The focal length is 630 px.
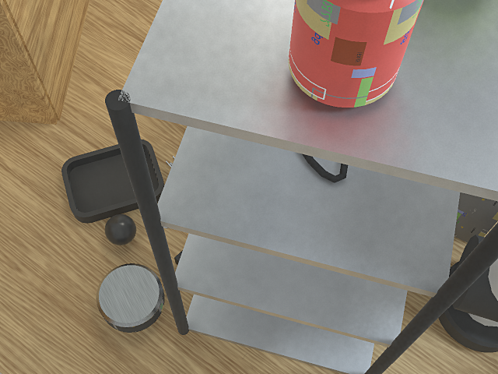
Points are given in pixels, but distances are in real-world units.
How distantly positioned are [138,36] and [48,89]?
0.675 ft

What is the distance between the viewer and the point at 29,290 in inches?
33.28

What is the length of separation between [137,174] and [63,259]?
47.7 centimetres

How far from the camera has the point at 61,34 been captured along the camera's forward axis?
0.952 meters

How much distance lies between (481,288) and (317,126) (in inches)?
17.63

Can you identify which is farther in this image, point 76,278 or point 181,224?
point 76,278

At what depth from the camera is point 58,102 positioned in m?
0.960

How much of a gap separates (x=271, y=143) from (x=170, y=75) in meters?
0.074

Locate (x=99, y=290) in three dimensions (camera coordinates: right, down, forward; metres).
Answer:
(-0.192, 0.132, 0.811)

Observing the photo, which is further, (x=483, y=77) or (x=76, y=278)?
(x=76, y=278)

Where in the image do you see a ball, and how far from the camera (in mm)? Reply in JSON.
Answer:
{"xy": [120, 230], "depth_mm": 844}

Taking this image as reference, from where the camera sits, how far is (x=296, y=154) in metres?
0.550

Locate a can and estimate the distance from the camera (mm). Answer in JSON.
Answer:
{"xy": [131, 298], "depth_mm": 806}

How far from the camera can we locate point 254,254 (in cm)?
68.5

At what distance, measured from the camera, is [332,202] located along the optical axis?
529mm

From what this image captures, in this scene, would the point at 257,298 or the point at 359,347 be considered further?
the point at 359,347

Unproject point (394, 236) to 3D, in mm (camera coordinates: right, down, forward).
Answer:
(118, 40, 515)

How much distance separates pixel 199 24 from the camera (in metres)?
0.399

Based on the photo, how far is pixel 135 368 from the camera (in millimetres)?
800
